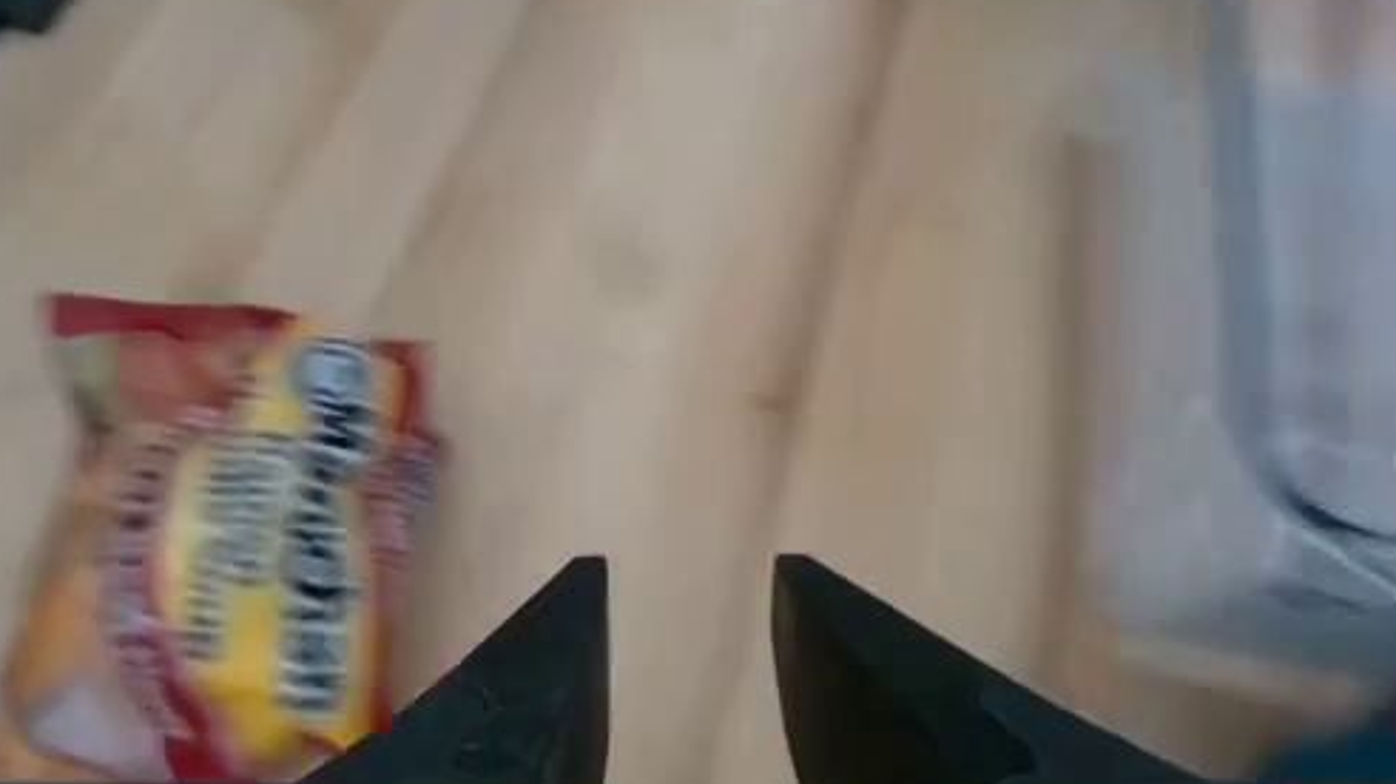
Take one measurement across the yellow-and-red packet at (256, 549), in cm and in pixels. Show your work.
Real span ~ 8.1 cm
Opposite edges: (65, 528), (407, 566)
Span in pixels = sqrt((407 - 65)**2 + (566 - 528)**2) = 344 px
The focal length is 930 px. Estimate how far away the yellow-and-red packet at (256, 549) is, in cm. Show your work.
Distance from the camera = focal length * real span / span in pixels = 930 * 8.1 / 344 = 21.9 cm
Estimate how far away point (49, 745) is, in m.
0.20
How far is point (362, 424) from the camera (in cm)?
23.1
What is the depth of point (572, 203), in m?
0.30
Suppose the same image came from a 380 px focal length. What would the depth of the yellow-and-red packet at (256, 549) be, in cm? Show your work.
Distance from the camera = focal length * real span / span in pixels = 380 * 8.1 / 344 = 8.9 cm
